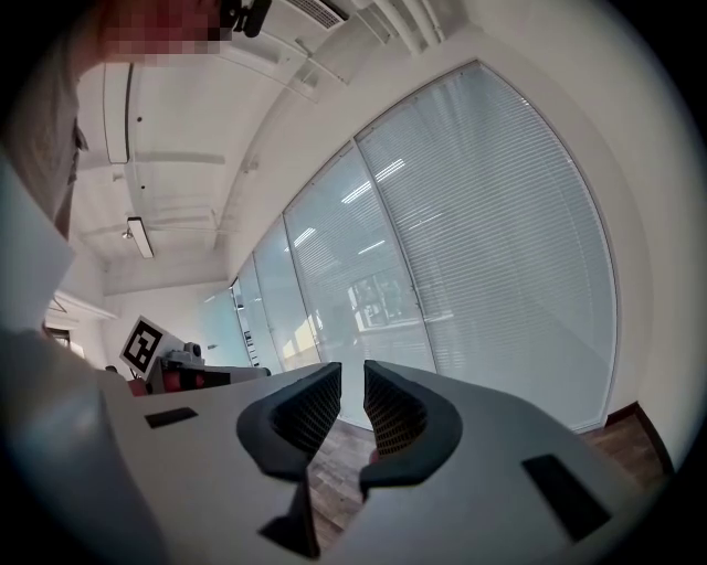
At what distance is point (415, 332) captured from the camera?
38.01 inches

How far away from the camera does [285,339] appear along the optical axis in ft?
6.635

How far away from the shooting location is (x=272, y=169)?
6.063 feet

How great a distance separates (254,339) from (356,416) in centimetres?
250.0

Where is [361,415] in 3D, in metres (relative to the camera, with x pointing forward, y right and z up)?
(1.324, 0.101, -1.287)

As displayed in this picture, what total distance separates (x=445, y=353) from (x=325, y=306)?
1009mm

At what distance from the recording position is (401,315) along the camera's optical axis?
1019 mm

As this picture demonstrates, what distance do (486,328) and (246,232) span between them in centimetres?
333.0

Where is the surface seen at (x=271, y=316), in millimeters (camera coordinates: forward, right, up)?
(2222, -1142, -517)

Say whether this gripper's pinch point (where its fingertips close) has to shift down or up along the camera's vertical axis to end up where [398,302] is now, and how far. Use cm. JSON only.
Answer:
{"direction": "down", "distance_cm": 9.2}

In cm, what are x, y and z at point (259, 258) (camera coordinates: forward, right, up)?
(231.6, -138.7, 32.2)

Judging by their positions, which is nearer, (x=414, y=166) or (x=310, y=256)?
(x=414, y=166)

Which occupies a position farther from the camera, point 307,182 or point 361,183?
point 307,182

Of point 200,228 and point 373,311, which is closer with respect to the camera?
point 373,311

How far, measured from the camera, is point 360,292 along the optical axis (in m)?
1.206

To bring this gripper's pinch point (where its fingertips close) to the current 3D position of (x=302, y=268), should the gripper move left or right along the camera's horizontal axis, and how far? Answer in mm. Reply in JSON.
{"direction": "left", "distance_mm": 482}

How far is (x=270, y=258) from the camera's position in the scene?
206.2 centimetres

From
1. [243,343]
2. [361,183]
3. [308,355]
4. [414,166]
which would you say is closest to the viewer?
[414,166]

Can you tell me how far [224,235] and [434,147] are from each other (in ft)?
15.285

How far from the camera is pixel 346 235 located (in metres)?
1.236

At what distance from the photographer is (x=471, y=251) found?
0.744 metres

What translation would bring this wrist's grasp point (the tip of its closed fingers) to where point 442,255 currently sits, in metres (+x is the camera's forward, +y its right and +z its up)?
(0.738, 0.509, 0.189)

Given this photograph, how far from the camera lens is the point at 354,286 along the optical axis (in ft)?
4.058

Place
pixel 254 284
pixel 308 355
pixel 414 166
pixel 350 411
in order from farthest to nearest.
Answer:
1. pixel 254 284
2. pixel 308 355
3. pixel 350 411
4. pixel 414 166

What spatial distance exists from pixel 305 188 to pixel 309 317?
1.288m

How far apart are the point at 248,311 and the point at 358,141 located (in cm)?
328.3

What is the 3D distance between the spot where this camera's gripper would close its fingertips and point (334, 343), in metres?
1.435
